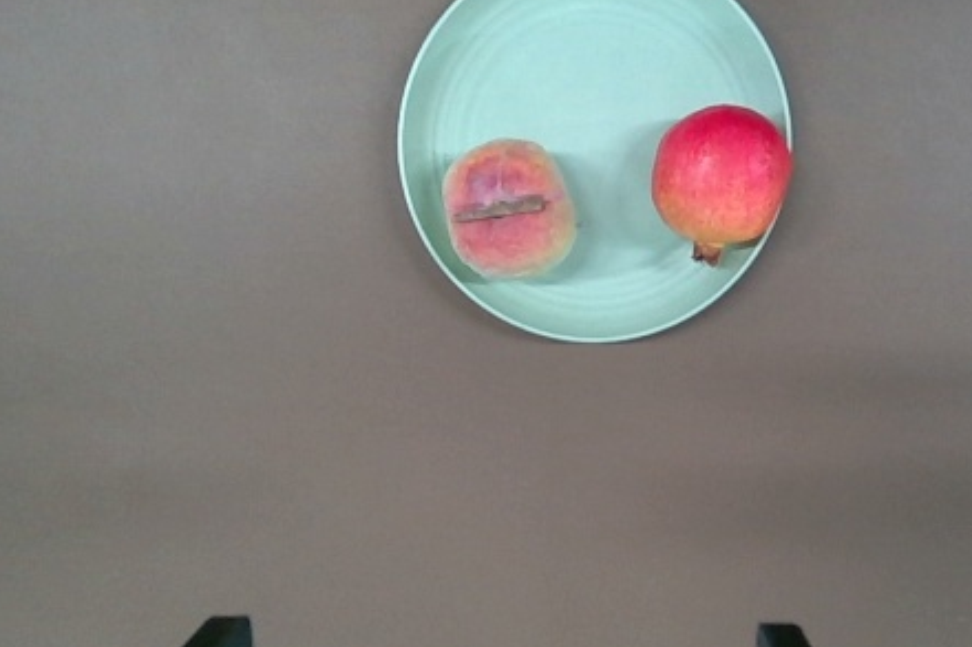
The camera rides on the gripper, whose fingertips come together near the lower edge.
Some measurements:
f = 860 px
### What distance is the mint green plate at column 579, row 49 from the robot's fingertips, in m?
About 0.404 metres.

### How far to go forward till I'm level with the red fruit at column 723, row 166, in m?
About 0.299 metres.

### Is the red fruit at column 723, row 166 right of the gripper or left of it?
Right.

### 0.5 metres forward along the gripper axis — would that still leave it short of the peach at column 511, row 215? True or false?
False.

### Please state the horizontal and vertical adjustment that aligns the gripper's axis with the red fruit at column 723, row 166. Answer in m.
0.095 metres right and 0.112 metres up.

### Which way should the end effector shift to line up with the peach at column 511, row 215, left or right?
Left.

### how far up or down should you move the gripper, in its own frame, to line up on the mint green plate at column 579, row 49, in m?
0.184 metres up.

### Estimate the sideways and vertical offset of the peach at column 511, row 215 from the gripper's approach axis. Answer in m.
0.016 metres left and 0.086 metres up.

